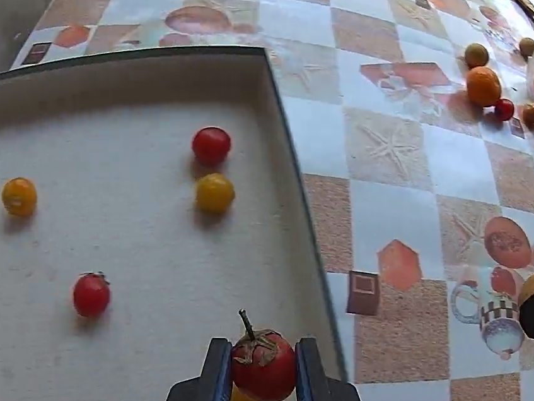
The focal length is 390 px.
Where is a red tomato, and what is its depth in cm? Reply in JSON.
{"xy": [263, 366], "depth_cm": 11.2}
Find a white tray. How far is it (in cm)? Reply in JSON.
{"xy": [110, 84], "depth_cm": 22.6}
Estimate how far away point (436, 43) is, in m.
0.324
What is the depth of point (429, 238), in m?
0.244
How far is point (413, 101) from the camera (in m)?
0.286
